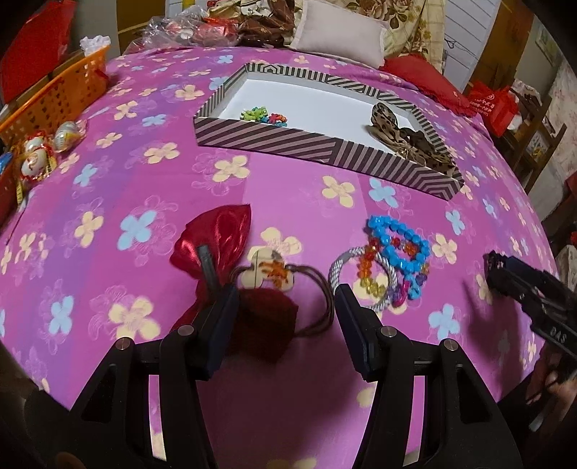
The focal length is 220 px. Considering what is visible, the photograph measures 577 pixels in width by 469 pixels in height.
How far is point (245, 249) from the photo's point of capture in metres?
0.166

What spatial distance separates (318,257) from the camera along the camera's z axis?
171 millimetres

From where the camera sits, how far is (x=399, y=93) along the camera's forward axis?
462mm

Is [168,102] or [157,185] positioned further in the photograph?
[168,102]

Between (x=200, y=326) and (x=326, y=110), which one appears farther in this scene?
(x=326, y=110)

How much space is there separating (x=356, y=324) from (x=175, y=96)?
385mm

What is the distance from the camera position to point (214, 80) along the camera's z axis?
306 mm

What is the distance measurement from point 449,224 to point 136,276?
1.074 feet

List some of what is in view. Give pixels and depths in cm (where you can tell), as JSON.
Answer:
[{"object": "orange basket", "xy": [61, 93]}, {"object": "grey band", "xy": [364, 285]}, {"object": "striped box", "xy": [274, 139], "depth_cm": 20.6}, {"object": "small colourful bracelet", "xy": [263, 115]}, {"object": "wooden hair tie", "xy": [271, 272]}, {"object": "red bow clip", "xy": [220, 237], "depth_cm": 14.1}]

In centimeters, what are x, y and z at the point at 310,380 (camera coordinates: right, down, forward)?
(1.6, 9.5, 12.3)

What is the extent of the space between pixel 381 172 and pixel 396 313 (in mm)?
150

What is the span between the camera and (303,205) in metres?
0.196

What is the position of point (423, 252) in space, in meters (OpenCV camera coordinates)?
(0.124, 0.015, 0.173)

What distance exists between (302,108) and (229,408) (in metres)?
0.356

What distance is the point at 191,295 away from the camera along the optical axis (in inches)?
5.57

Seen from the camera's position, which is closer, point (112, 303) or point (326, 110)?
point (112, 303)

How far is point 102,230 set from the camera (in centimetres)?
15.3

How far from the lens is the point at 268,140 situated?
0.208 meters
